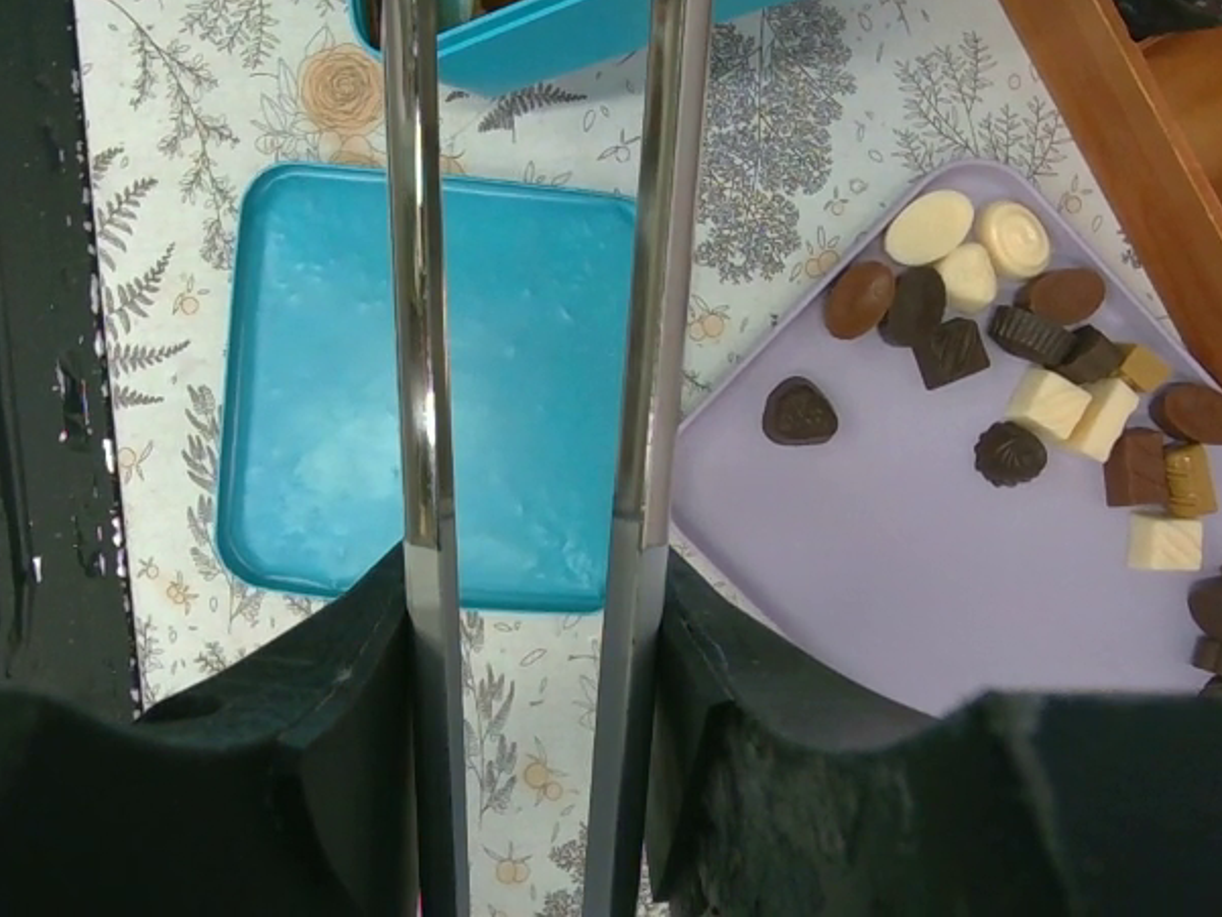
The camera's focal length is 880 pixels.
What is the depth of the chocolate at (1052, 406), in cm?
36.8
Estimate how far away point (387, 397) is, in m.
0.39
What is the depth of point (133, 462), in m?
0.39
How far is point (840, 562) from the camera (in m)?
0.40
